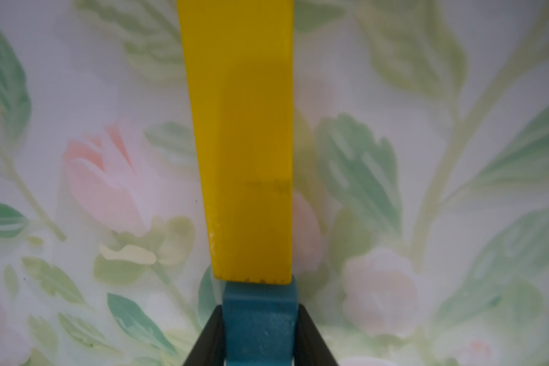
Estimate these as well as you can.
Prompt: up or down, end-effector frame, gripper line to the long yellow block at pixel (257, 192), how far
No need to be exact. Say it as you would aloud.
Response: Up: two inches.

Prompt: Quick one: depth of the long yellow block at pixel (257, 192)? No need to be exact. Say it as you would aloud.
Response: Three inches.

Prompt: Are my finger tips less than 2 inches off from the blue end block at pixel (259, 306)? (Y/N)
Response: Y.

